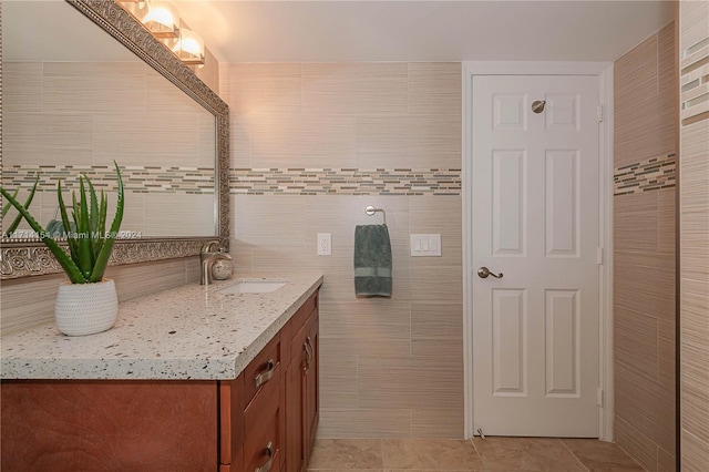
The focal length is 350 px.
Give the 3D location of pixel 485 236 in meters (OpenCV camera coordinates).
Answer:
(0.77, 0.00, 2.08)

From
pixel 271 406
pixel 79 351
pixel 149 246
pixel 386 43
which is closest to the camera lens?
pixel 79 351

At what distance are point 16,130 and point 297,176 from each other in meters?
1.31

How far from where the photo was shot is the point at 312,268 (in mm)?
2080

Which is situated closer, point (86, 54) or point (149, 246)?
point (86, 54)

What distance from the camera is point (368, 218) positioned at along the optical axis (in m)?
2.07

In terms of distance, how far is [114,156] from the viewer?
1189 millimetres

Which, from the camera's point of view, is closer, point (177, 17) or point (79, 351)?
point (79, 351)

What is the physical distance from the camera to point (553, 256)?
207cm

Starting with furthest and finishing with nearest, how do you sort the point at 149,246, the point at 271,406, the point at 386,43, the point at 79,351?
the point at 386,43 → the point at 149,246 → the point at 271,406 → the point at 79,351

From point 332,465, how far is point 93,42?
2.06 metres

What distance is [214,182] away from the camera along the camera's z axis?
1914mm

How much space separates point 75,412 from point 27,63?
85cm

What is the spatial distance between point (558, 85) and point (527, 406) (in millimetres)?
1883

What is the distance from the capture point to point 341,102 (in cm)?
207

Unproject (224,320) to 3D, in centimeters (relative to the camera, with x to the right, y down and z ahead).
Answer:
(-37, 24, 100)

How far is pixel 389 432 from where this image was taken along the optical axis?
2053 millimetres

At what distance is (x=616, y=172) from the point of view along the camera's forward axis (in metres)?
2.00

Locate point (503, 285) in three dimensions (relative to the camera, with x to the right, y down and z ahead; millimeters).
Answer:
(877, 290, 2082)

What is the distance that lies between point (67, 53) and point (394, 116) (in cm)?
151

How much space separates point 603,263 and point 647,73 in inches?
39.9

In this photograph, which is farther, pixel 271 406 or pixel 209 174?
pixel 209 174

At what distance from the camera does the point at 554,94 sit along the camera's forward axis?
6.79 ft
